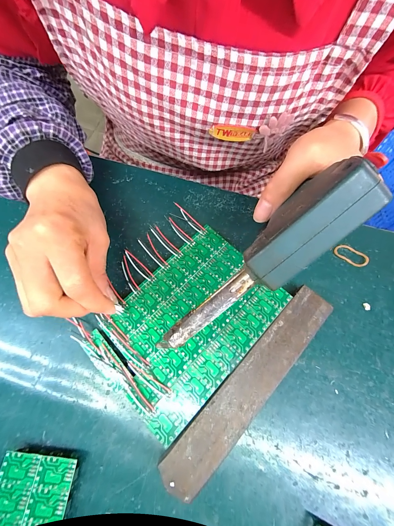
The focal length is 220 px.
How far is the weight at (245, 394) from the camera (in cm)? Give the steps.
Endpoints: (319, 295), (168, 491)
Actual size: about 21.8 cm
Size in pixels = sqrt((319 - 168)^2 + (491 - 295)^2) = 247 px
Distance from the camera = focal length * actual size / size in pixels = 220 * 21.8 / 247 = 19.4 cm
